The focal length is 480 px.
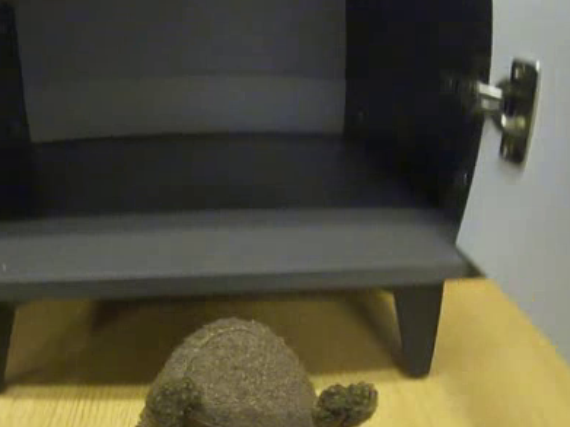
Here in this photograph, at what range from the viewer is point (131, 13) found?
15.74 inches

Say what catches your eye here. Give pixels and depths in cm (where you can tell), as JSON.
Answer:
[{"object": "brown fuzzy shoe", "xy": [257, 426]}, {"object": "metal hinge", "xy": [513, 107], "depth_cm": 21.7}]

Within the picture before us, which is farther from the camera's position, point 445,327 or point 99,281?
point 445,327

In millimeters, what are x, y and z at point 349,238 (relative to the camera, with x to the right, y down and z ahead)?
(38, 15, 277)

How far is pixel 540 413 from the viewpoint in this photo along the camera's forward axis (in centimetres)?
31.5

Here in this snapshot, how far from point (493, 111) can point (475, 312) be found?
0.263 m

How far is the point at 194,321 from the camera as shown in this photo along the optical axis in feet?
1.176

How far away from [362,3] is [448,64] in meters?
0.159

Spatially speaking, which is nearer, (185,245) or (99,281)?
(99,281)

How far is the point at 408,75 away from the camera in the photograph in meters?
0.344

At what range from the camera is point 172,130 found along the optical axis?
0.464 m

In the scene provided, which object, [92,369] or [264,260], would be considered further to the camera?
[92,369]

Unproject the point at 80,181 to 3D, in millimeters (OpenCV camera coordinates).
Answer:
(-148, -30, 329)

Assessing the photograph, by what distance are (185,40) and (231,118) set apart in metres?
0.101

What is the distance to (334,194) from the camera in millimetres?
335

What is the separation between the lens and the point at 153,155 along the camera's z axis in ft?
1.276

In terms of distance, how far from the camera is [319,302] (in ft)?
1.330

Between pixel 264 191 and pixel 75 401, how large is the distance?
208 millimetres
